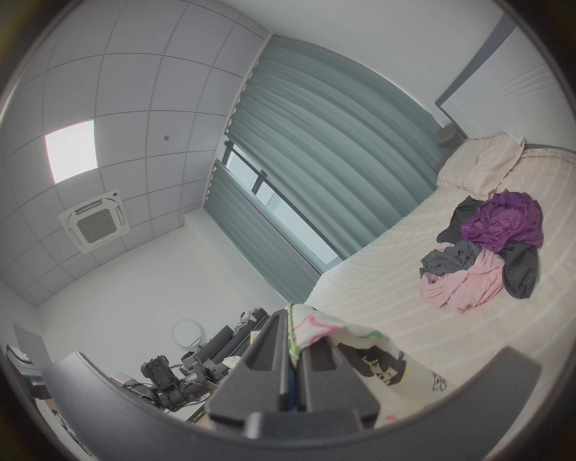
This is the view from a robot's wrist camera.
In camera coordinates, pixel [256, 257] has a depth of 2.8 m.
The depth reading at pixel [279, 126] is 1.7 m.
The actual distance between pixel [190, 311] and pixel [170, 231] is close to 1.7 m.
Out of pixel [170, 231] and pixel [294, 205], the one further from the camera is pixel [170, 231].
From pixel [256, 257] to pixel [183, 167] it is 2.0 m.
